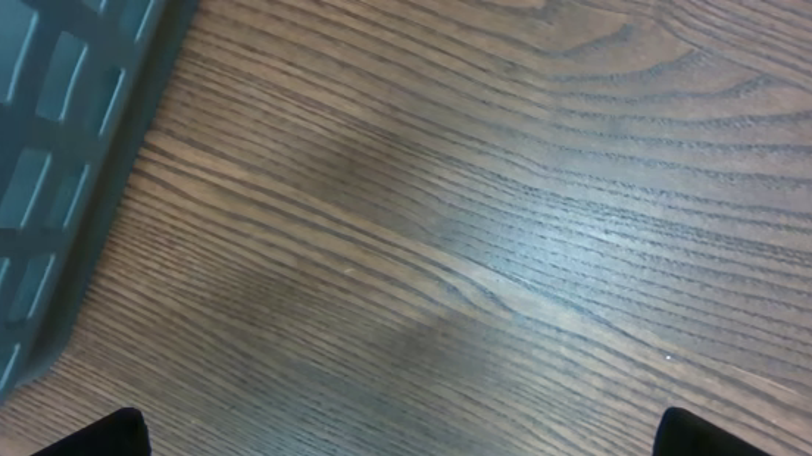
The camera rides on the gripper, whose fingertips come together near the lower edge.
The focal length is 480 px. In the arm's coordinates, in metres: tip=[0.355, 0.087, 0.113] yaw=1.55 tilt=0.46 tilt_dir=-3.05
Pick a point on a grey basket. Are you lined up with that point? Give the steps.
Grey basket: pixel (36, 65)
Where the gripper would land: (407, 341)
Gap right in the picture: about -0.103 m
Gap up in the picture: about 0.090 m
Picture right, in the arm's axes = (cos(yaw), sin(yaw)) = (cos(1.55), sin(1.55)) = (0.021, 1.000)
Picture up, in the arm's axes = (-sin(yaw), cos(yaw)) = (-1.000, 0.021)
Move = gap right * picture right + gap up * picture up = -0.103 * (0.021, 1.000) + 0.090 * (-1.000, 0.021) = (-0.092, -0.101) m
Target = tip + move = (0.355, 0.087) + (-0.092, -0.101) = (0.263, -0.014) m
Length of the move = sqrt((-0.092)^2 + (-0.101)^2) = 0.137 m
Lined up (within 0.02 m)? 0.137 >= 0.02, so no
